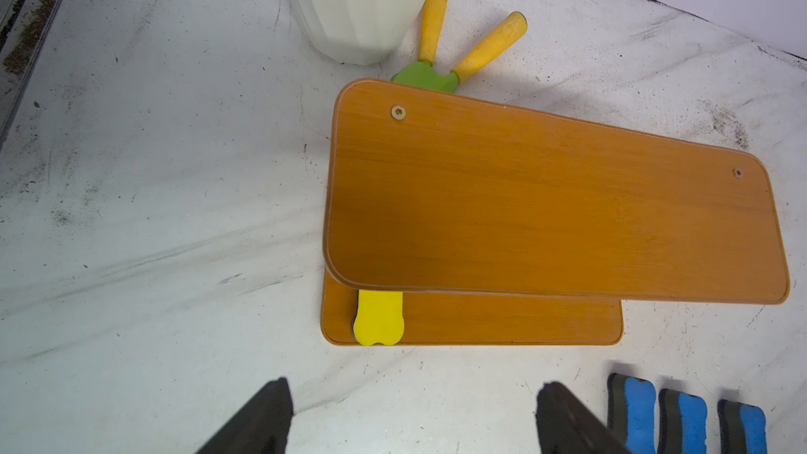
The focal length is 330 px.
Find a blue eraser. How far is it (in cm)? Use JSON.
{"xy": [682, 410], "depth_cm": 32.0}
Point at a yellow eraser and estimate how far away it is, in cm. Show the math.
Pixel: (379, 317)
Edges: (355, 317), (402, 317)
Apparent span = 402 − 355 = 47 px
Real span ≈ 3.6 cm
Depth = focal length × real span ÷ apparent span = 330 × 3.6 ÷ 47 = 25.3 cm
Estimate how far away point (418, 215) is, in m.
0.155
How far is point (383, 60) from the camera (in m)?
0.331
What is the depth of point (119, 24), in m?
0.273
